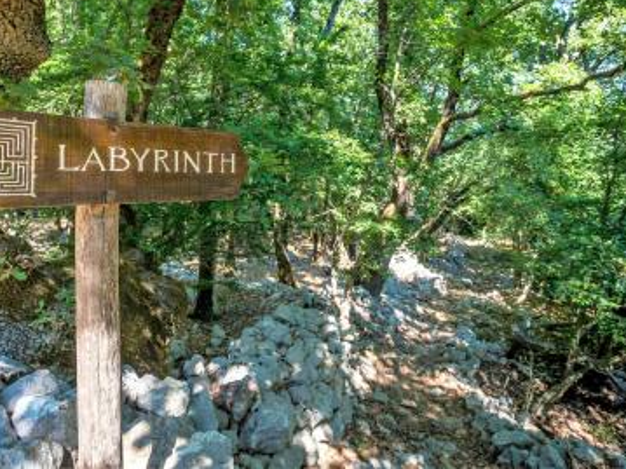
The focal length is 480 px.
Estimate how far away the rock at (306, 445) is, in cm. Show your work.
Opposite edges: (304, 429), (304, 465)
Physical size ~ 28.6 cm
Apparent size = 465 - 429 = 36 px
Depth = focal length * physical size / apparent size = 480 * 28.6 / 36 = 381.3 cm
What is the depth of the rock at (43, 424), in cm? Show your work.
Opposite edges: (11, 420), (75, 420)
Physical size ~ 29.4 cm
Apparent size = 75 - 11 = 64 px
Depth = focal length * physical size / apparent size = 480 * 29.4 / 64 = 220.5 cm
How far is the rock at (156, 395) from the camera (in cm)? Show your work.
Opposite edges: (123, 391), (189, 399)
Physical size ~ 38.3 cm
Apparent size = sqrt((189 - 123)**2 + (399 - 391)**2) = 66 px
Depth = focal length * physical size / apparent size = 480 * 38.3 / 66 = 278.5 cm
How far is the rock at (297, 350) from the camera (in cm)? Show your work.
Opposite edges: (296, 341), (296, 364)
Physical size ~ 22.1 cm
Apparent size = 364 - 341 = 23 px
Depth = focal length * physical size / apparent size = 480 * 22.1 / 23 = 461.2 cm
